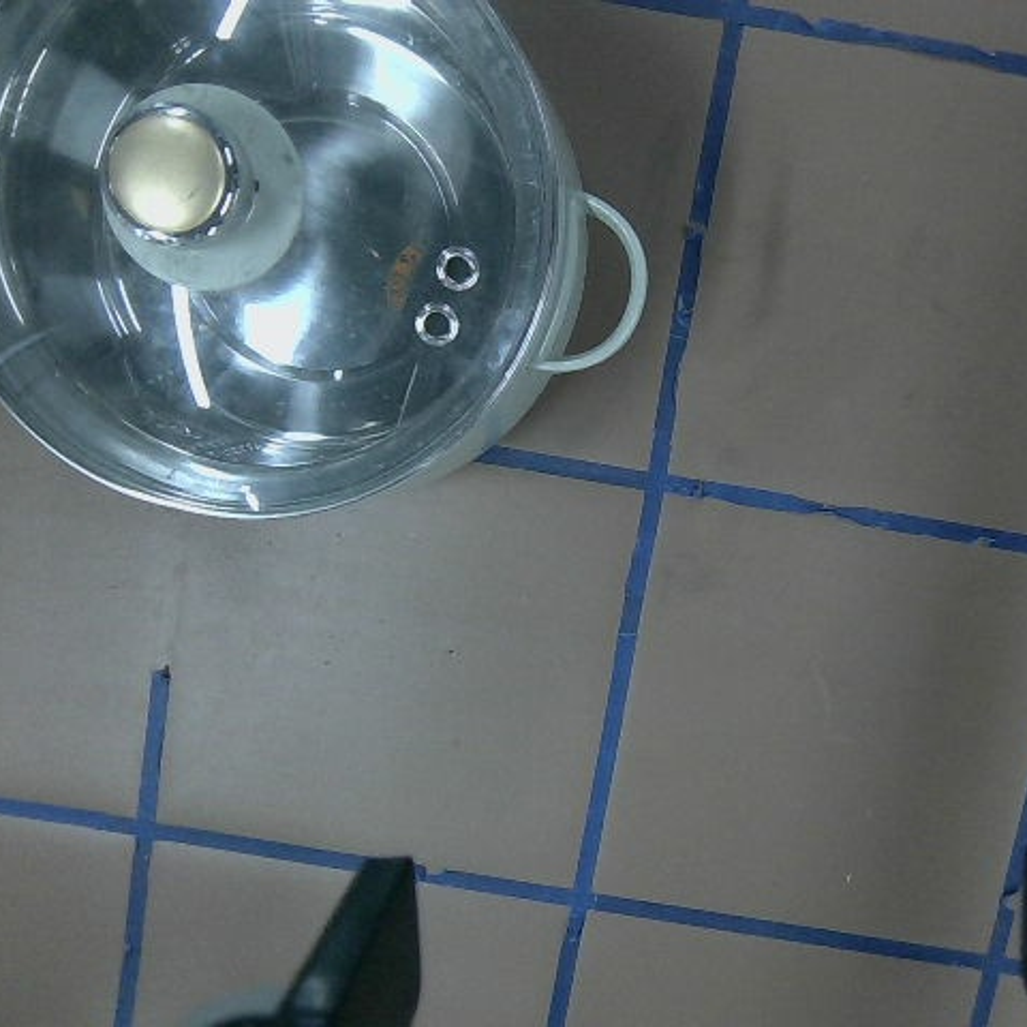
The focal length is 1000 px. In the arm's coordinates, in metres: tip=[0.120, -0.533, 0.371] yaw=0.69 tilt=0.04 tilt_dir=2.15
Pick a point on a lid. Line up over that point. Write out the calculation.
Lid: pixel (360, 364)
Where the gripper would land: (662, 574)
Error right in the picture ≈ -0.130 m
Error up in the picture ≈ 0.106 m
Picture right, in the arm's axes = (cos(yaw), sin(yaw)) = (cos(0.69), sin(0.69)) = (0.771, 0.637)
Picture up, in the arm's axes = (-sin(yaw), cos(yaw)) = (-0.637, 0.771)
Move = error right * picture right + error up * picture up = -0.130 * (0.771, 0.637) + 0.106 * (-0.637, 0.771) = (-0.168, -0.001) m
New position = tip + move = (0.120, -0.533) + (-0.168, -0.001) = (-0.048, -0.534) m
Length of the move = sqrt((-0.168)^2 + (-0.001)^2) = 0.168 m
Lined up before moving (within 0.02 m)? 0.168 >= 0.02, so no
